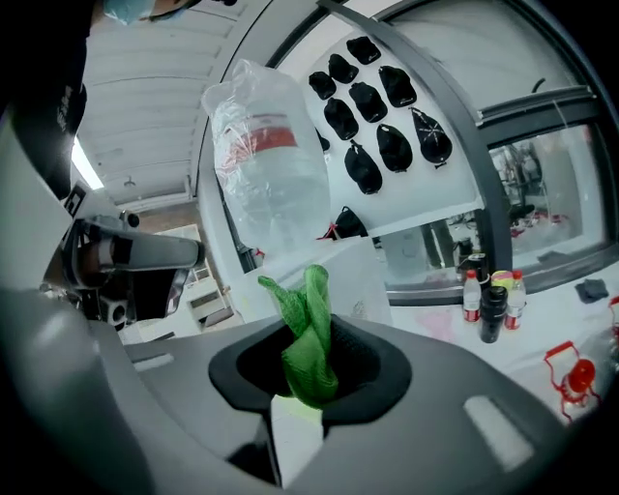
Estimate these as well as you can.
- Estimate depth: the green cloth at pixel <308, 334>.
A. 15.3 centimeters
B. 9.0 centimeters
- B
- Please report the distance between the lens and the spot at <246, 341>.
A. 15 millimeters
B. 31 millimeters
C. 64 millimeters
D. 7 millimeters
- C
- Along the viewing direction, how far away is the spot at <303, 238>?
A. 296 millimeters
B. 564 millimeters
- A
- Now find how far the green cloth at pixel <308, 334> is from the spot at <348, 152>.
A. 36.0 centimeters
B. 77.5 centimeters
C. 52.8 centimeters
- B
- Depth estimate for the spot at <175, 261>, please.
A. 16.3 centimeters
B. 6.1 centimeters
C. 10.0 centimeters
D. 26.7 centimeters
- C
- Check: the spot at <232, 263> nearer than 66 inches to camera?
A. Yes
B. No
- B
